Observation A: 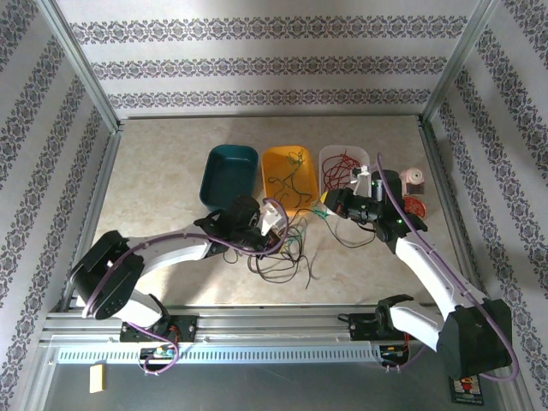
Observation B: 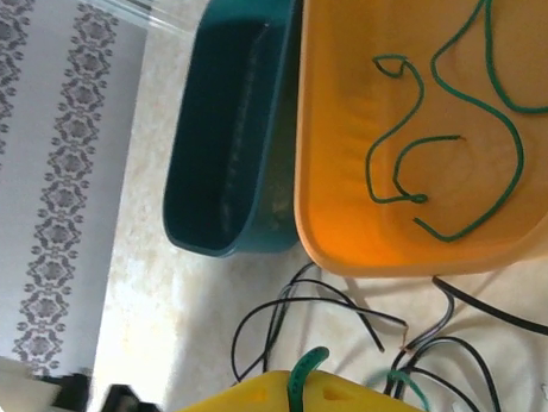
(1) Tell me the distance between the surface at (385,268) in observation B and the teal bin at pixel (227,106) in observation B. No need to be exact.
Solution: About 12 inches.
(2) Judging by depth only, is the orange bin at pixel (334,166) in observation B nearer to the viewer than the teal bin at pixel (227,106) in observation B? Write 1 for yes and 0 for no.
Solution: 1
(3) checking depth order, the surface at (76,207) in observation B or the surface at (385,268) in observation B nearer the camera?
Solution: The surface at (385,268) in observation B.
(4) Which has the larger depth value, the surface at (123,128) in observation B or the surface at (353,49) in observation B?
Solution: The surface at (123,128) in observation B.
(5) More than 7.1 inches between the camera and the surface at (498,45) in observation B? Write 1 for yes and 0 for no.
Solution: 1
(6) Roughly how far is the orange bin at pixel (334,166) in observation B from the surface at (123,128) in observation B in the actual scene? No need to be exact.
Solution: About 25 inches.
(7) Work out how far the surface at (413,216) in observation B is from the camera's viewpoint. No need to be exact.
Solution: About 11 inches.
